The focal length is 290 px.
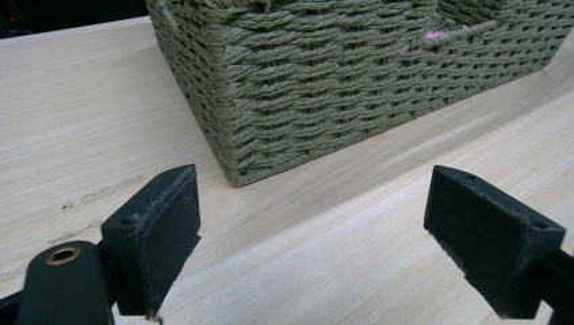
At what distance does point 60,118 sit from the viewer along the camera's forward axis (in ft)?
0.847

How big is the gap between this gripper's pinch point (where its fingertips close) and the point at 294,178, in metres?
0.104

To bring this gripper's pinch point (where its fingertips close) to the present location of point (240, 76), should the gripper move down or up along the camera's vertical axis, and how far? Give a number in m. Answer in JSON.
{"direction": "up", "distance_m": 0.053}

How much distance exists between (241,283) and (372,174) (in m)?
0.122

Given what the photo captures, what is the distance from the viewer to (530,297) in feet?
0.219

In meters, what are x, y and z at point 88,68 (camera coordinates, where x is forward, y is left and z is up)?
(0.315, 0.215, 0.102)

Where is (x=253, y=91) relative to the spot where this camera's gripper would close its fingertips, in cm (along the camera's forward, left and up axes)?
(5.2, 2.8, 4.8)

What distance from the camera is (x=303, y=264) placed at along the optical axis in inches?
6.80

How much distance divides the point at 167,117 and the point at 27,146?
10.8cm

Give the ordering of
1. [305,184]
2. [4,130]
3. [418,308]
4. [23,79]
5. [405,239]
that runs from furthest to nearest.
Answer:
[23,79] → [4,130] → [305,184] → [405,239] → [418,308]

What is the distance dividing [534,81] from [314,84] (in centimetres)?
28.3

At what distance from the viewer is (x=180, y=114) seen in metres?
0.265

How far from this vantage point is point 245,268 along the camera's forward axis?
0.559 ft

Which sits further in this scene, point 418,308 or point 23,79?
point 23,79

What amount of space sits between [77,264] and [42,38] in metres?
0.432

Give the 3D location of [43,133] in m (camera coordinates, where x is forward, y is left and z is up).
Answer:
(0.245, 0.204, 0.025)

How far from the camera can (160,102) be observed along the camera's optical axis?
276 millimetres

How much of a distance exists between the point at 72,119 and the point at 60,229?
4.63 inches

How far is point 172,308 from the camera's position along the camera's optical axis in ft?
0.509

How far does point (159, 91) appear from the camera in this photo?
0.946ft

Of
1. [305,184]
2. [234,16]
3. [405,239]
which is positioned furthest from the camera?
[305,184]

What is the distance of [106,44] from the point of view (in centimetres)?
35.4

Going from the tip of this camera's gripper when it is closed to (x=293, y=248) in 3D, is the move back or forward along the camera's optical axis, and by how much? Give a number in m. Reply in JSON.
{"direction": "forward", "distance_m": 0.066}

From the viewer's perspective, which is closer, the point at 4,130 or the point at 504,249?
the point at 504,249

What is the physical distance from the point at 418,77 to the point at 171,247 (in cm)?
22.3

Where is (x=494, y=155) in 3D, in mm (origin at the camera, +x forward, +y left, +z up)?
(237, -169, 6)

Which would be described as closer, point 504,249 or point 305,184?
point 504,249
